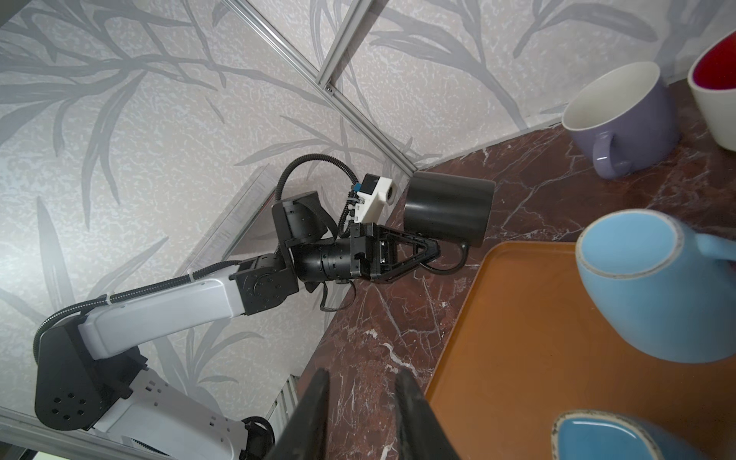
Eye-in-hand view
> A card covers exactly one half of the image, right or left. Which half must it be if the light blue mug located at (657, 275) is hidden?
Right
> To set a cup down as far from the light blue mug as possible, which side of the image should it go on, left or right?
Left
